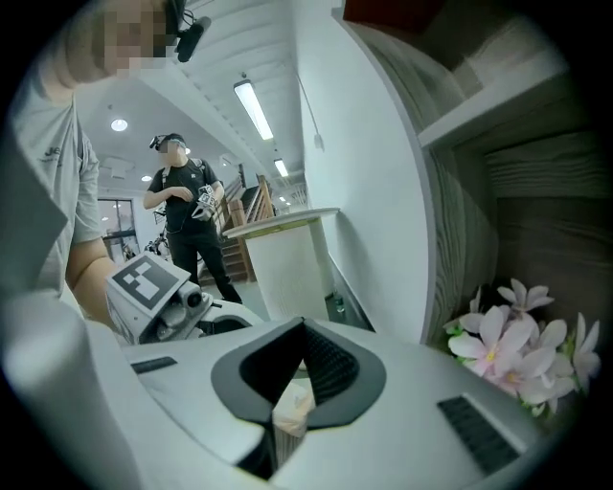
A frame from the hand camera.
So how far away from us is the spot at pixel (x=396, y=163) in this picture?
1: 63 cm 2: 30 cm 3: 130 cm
2
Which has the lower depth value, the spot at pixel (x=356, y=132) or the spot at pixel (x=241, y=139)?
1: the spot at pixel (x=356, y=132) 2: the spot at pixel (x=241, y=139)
1
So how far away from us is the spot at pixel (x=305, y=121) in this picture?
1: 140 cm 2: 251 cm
1
